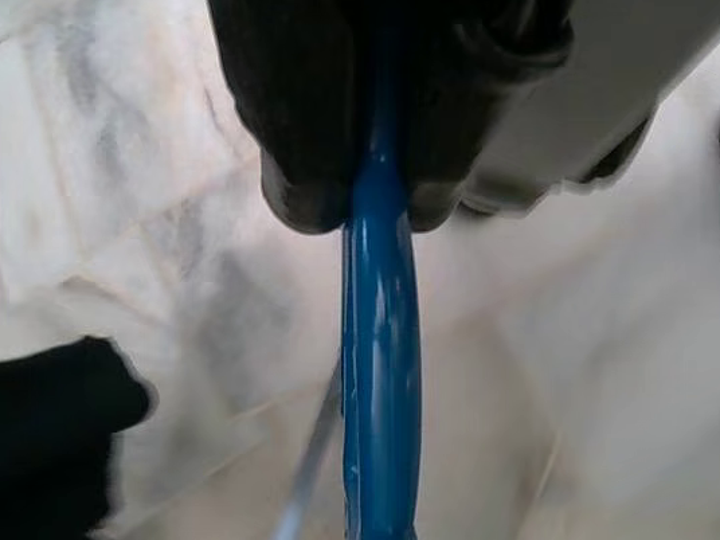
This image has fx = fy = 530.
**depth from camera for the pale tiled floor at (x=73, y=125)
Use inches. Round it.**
Approximately 26 in

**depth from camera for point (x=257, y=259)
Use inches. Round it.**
Approximately 25 in

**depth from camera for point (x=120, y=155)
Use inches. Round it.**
Approximately 26 in

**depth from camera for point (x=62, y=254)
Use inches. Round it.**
Approximately 27 in

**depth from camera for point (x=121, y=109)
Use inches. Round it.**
Approximately 26 in

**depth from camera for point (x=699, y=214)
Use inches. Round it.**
Approximately 22 in

